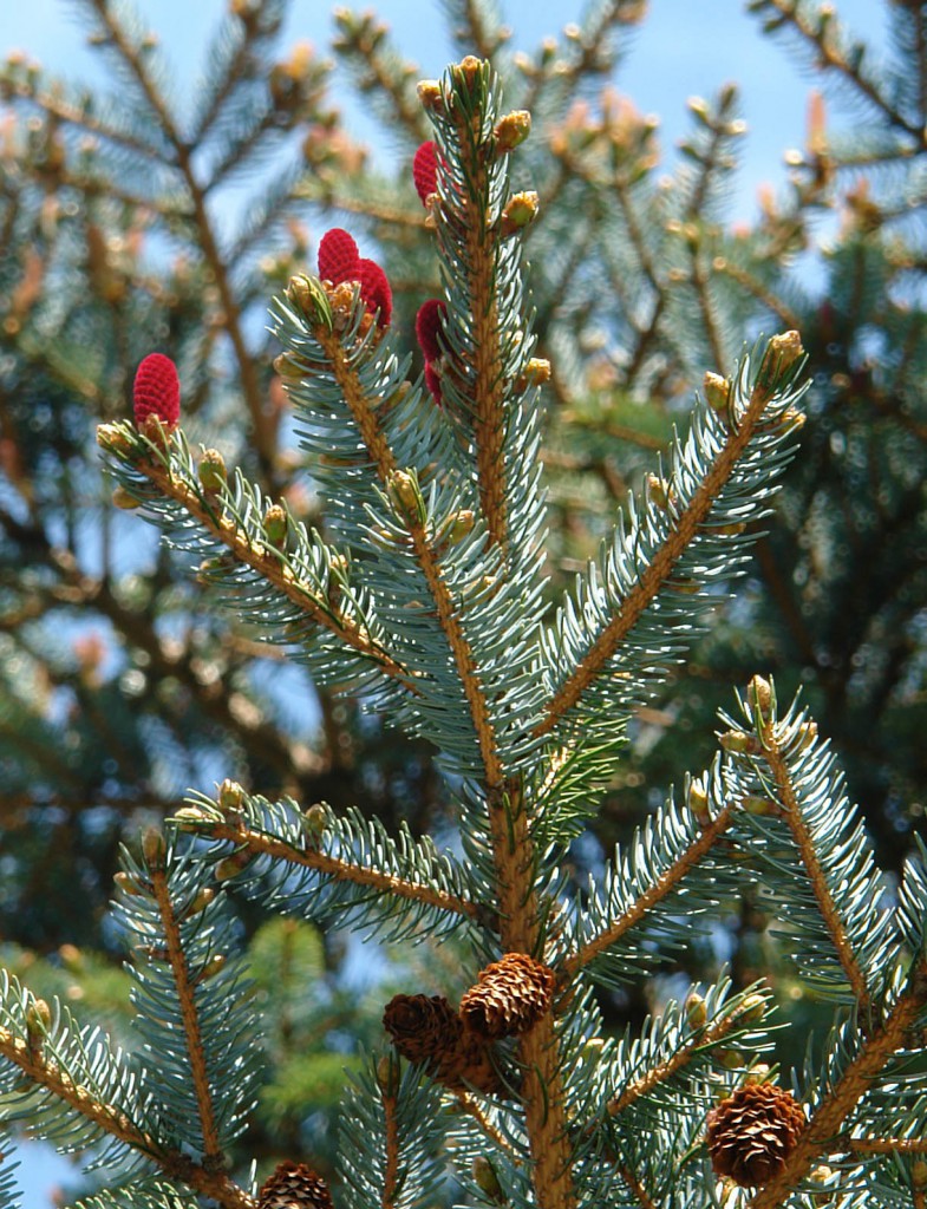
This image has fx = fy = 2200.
What's the minimum gripper opening that fits around the hanging cone @ (x=755, y=1134)? Answer in millimeters.
Answer: 27 mm
Determine the physical width of the young red cone @ (x=156, y=392). Answer in millimeters.
Answer: 13 mm
Which would be longer on a tape measure, the young red cone @ (x=156, y=392) or the conifer branch @ (x=483, y=321)?
Answer: the conifer branch
